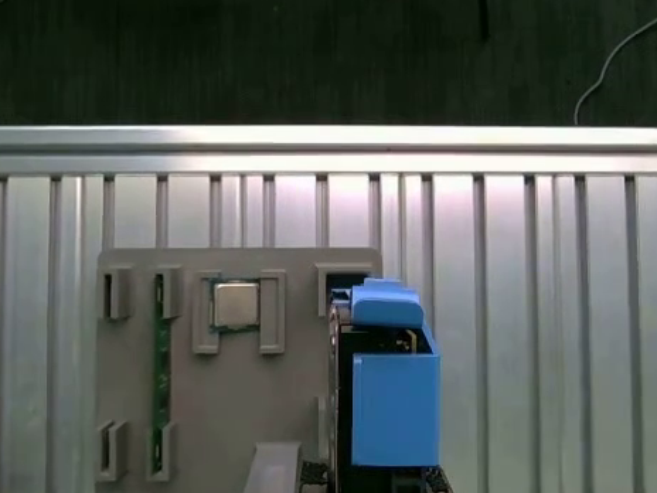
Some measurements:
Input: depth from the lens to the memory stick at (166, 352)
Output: Roughly 39.5 centimeters.
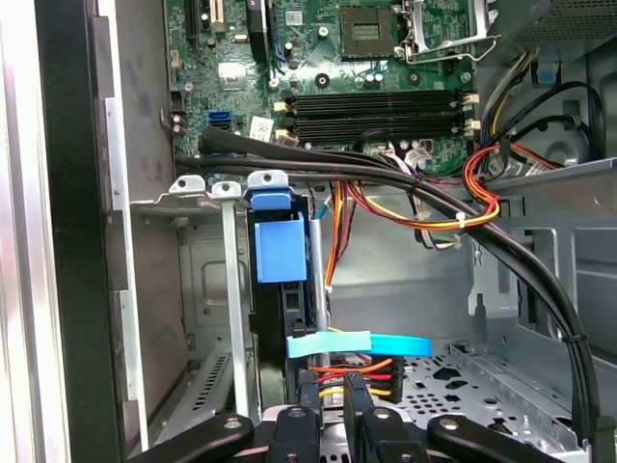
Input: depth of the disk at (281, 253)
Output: Roughly 16.4 centimeters.
